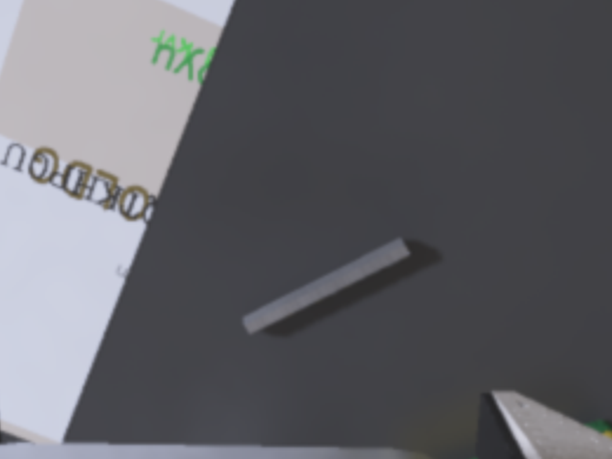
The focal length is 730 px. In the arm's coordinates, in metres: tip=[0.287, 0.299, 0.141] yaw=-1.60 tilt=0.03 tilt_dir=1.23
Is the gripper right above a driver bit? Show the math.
Driver bit: at (328, 285)
Spot straight below the gripper: (268, 275)
Offset right in the picture: about 0.019 m
Offset up in the picture: about -0.001 m
Picture right, in the arm's axes = (cos(yaw), sin(yaw)) = (cos(-1.60), sin(-1.60)) = (-0.029, -1.000)
Picture up, in the arm's axes = (-sin(yaw), cos(yaw)) = (1.000, -0.029)
Move = offset right * picture right + offset up * picture up = 0.019 * (-0.029, -1.000) + (-0.001) * (1.000, -0.029) = (-0.002, -0.019) m
New position = tip + move = (0.287, 0.299) + (-0.002, -0.019) = (0.285, 0.280) m
Length of the move = sqrt((-0.002)^2 + (-0.019)^2) = 0.019 m
Lined up (within 0.02 m)? 0.019 < 0.02, so yes
